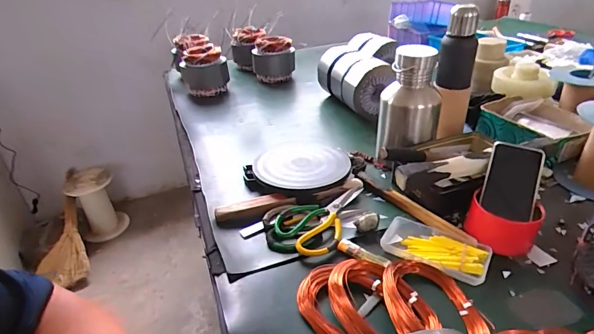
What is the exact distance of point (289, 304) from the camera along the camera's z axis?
54.2 cm

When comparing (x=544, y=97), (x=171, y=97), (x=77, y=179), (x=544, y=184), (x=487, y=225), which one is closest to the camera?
(x=487, y=225)

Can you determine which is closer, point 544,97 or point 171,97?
point 544,97

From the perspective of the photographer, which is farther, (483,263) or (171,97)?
(171,97)

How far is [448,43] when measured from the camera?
0.836 m

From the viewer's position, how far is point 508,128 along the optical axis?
86.9 centimetres

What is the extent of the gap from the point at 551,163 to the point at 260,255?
0.641 m

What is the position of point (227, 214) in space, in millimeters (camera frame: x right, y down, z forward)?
(-127, 87, 691)

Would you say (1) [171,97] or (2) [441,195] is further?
(1) [171,97]

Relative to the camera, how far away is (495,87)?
1.022 meters

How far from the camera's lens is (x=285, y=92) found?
1317 millimetres

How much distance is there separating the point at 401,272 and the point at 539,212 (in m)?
0.254

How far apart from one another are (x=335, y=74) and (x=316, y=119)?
0.465 feet

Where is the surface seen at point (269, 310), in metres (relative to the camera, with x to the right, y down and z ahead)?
(-0.039, 0.200, 0.531)

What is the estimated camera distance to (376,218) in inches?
25.64

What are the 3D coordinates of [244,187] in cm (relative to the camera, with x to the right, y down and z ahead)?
(-10.9, 4.2, 79.3)

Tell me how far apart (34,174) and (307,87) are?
157.3cm

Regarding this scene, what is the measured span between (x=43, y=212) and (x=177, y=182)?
666 mm

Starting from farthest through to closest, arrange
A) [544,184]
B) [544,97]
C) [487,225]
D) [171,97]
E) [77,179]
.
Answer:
[77,179], [171,97], [544,97], [544,184], [487,225]

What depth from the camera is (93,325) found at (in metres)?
0.357

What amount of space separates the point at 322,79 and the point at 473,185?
24.01 inches

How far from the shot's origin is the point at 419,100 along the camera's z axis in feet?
2.450

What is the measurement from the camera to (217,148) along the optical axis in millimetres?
974
